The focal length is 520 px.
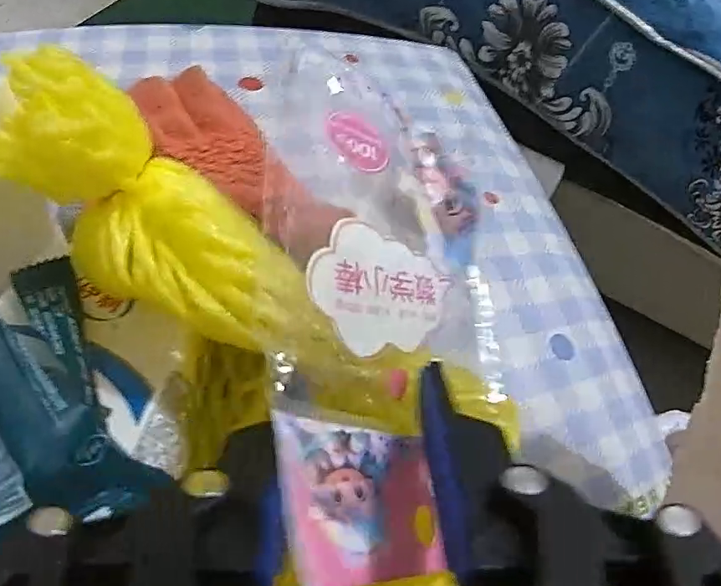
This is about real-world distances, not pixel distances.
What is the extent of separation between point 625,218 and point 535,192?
1.122 ft

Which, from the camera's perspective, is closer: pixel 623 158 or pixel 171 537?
pixel 171 537

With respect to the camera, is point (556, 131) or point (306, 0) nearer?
point (306, 0)

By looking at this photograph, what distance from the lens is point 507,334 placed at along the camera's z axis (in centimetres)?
23.6

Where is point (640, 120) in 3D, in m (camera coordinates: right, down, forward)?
(0.286, -0.172, 0.449)

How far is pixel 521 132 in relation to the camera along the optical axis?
1.769 ft

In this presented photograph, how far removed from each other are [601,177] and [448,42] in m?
0.240

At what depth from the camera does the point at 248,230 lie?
0.117m

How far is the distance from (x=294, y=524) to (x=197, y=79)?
236mm

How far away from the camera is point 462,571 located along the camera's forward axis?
0.068 meters

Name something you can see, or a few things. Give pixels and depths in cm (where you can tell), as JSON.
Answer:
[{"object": "tabletop", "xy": [532, 234], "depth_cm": 28.1}, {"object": "clear cartoon packet", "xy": [381, 251]}]

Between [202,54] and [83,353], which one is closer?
[83,353]

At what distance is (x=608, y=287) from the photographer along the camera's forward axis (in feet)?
2.220

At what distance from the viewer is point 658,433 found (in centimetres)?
23.7

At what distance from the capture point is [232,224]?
0.115m

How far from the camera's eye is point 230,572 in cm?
6.5

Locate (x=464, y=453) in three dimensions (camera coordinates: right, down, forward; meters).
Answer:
(0.019, 0.029, 0.090)

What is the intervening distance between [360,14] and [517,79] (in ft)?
0.571
